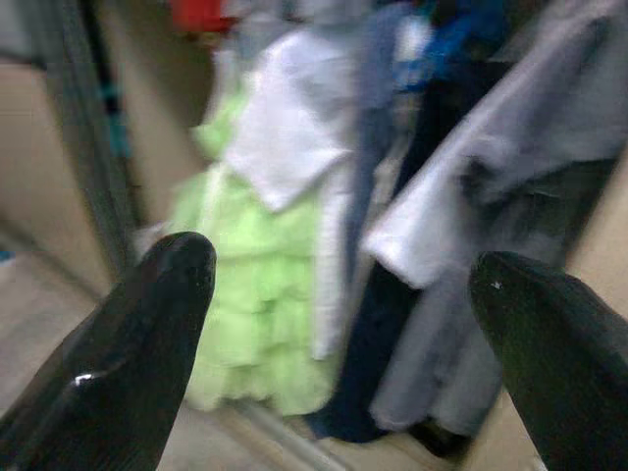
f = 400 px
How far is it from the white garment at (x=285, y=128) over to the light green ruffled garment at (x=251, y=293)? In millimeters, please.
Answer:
245mm
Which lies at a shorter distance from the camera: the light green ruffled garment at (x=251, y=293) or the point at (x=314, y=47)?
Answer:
the point at (x=314, y=47)
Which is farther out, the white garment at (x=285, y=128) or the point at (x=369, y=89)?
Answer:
the white garment at (x=285, y=128)
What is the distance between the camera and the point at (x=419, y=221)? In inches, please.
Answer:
16.7in
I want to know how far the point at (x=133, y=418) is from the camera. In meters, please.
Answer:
0.063m
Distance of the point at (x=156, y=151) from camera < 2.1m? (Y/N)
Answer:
Y
